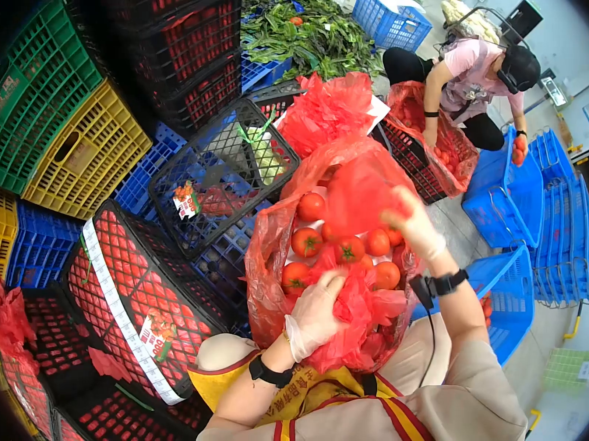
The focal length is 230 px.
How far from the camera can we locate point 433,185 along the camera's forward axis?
87.5 cm

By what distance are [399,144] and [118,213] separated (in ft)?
3.49

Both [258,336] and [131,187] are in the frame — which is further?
[131,187]

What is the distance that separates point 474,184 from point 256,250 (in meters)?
1.21

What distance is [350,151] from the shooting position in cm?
38.4

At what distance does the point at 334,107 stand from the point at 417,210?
571 millimetres

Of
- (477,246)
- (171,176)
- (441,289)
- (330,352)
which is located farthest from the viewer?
(477,246)

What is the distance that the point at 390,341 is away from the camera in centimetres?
46.3

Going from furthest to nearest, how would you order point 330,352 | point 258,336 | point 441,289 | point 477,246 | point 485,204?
point 477,246 → point 485,204 → point 258,336 → point 441,289 → point 330,352

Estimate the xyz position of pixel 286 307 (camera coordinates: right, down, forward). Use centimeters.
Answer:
(-1.7, 16.6, 40.8)

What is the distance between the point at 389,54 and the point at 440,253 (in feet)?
3.23

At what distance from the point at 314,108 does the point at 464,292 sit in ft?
2.35

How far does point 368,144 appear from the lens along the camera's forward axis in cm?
39.1

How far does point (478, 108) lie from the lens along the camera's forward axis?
0.79 metres

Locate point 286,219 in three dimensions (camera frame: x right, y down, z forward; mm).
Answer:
(-17, -2, 450)

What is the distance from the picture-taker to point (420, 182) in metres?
0.93

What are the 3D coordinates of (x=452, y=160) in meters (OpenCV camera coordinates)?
(0.828, -0.322, 0.948)

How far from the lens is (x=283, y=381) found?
27.7 centimetres

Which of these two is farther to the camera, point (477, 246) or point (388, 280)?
point (477, 246)

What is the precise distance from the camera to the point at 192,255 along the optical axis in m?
0.70

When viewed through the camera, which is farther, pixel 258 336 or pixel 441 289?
pixel 258 336

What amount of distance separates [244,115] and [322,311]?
2.082 ft

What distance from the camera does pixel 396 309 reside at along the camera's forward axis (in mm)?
297
